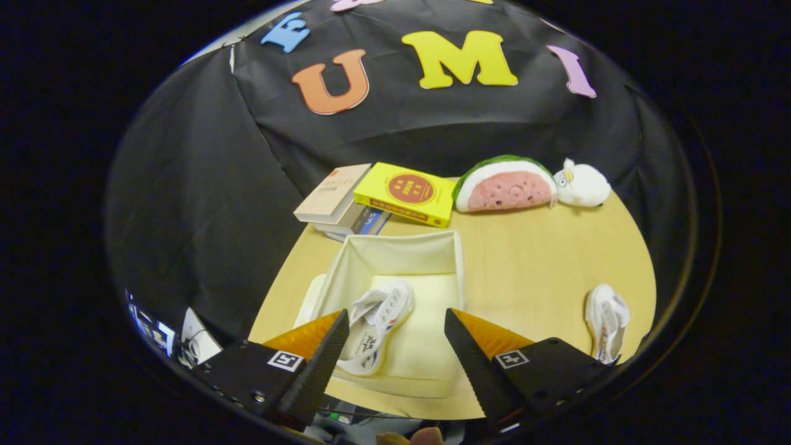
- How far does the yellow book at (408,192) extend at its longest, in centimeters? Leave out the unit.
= 26.9
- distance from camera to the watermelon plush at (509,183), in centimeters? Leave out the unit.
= 44.0
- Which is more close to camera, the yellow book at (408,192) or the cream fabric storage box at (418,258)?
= cream fabric storage box
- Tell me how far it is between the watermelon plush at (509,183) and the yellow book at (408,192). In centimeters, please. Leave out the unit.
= 27.4
